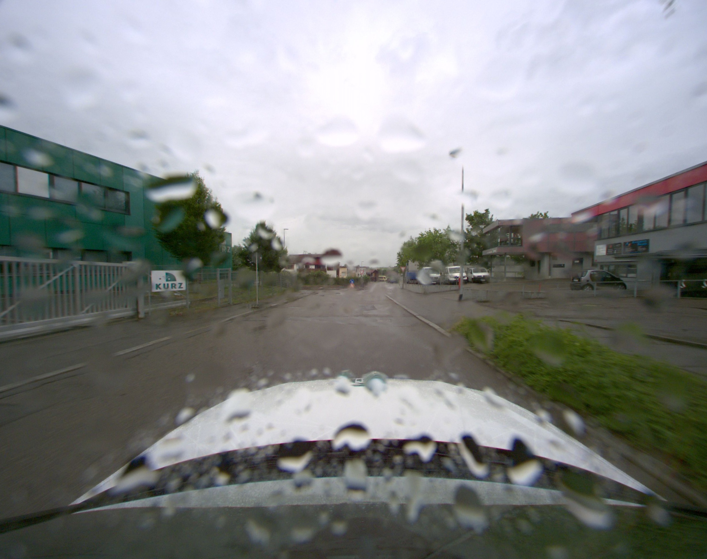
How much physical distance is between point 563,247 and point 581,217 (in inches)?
236

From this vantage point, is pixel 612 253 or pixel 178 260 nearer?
pixel 178 260

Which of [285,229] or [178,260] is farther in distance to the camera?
[285,229]

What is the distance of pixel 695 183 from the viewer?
43.7 ft

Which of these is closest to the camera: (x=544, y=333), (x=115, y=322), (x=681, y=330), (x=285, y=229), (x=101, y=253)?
(x=544, y=333)

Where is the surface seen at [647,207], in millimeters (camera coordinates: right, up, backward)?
(18179, 4408, -16659)

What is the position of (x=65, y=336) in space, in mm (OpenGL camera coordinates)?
(-7907, -1573, -7140)

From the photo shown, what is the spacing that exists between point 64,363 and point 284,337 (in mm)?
4125

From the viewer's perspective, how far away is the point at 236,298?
58.3ft

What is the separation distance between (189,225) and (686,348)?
2087 centimetres

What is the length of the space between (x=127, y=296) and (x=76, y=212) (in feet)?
33.6

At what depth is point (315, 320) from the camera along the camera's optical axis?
10073 mm

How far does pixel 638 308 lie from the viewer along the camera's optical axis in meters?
9.53

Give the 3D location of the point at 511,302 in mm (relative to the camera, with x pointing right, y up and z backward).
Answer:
(7624, -1202, -13230)

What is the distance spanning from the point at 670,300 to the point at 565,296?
3517 millimetres

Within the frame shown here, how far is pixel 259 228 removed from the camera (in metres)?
27.7

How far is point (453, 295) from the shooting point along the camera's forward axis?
792 inches

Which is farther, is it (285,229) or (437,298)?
(285,229)

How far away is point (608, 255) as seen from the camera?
1975cm

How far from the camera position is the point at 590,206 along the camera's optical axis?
22010mm

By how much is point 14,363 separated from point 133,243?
16.7 meters

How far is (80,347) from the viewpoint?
237 inches

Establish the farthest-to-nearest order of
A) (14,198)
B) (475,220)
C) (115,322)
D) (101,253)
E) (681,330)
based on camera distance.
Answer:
(475,220) > (101,253) > (14,198) > (115,322) > (681,330)
